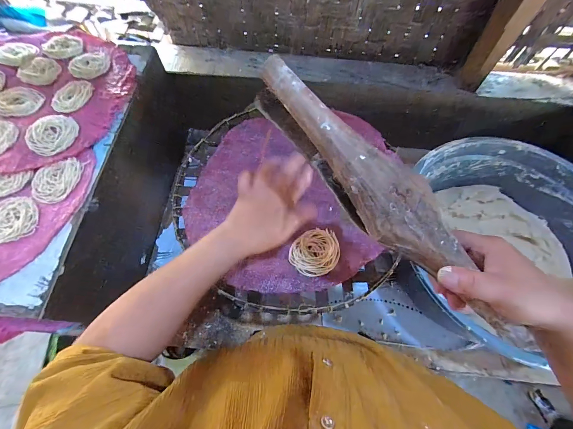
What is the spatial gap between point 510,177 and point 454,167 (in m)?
0.124

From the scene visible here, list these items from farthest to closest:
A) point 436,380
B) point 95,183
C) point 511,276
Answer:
1. point 95,183
2. point 436,380
3. point 511,276

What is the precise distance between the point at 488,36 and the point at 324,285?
0.687 m

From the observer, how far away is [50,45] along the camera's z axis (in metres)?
0.550

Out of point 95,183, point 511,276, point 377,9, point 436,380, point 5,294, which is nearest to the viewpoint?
point 511,276

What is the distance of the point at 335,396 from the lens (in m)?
0.242

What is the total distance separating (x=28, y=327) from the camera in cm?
57.0

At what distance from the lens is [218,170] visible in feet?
1.595

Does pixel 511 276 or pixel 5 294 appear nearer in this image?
pixel 511 276

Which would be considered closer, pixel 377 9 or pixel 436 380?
pixel 436 380

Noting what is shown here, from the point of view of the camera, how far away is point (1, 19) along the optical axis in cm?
77.6

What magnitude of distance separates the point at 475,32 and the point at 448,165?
343 mm

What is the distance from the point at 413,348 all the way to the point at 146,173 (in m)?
0.642

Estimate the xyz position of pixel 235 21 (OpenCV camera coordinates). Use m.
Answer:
(-0.129, -0.495, 0.720)

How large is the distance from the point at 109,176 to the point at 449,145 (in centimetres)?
63.4

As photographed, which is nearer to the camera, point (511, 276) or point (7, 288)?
point (511, 276)

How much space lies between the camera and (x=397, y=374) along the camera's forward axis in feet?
0.922

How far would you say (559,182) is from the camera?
1.885 feet

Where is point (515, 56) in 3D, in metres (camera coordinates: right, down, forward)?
(0.598, -0.413, 0.734)

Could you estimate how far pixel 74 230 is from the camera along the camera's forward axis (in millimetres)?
402

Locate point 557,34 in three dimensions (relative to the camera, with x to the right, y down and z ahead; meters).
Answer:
(0.656, -0.435, 0.680)

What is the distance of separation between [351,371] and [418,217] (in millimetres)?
166

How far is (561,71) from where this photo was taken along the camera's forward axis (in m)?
0.771
